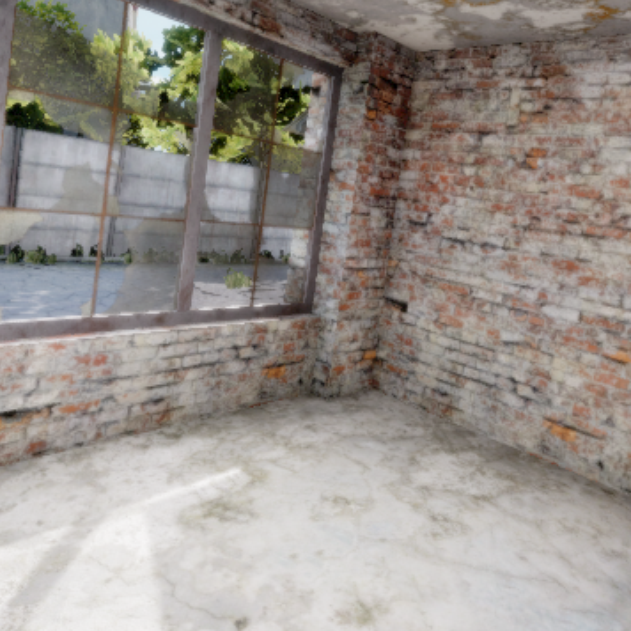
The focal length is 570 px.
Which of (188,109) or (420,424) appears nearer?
(420,424)

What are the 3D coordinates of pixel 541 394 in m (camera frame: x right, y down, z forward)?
(1.74, 0.59, 4.32)

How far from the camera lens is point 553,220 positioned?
4111mm

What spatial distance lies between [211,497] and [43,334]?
1402 millimetres

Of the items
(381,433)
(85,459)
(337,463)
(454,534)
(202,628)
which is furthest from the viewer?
(381,433)

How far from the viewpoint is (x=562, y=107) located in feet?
13.0

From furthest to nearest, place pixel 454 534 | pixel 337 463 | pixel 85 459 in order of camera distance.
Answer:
pixel 337 463, pixel 85 459, pixel 454 534

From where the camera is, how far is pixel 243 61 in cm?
2201

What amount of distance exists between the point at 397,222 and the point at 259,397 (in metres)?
1.97

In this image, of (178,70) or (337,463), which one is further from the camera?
(178,70)

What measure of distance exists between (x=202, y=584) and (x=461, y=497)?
1697 millimetres

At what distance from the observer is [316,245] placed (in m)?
5.04

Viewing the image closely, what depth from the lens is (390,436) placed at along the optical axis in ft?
14.8

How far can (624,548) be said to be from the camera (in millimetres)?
3301

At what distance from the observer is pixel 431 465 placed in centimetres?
410

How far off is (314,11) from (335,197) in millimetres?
1535

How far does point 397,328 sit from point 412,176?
1414 millimetres

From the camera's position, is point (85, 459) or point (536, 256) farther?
point (536, 256)

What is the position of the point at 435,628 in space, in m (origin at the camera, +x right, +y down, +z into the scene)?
(0.53, 1.31, 2.60)

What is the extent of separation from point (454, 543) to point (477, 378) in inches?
68.9

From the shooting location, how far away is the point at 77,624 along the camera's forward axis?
8.19ft

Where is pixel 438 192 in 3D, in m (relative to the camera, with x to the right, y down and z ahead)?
(1.10, -1.10, 4.83)

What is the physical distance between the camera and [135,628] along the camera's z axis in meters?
2.50
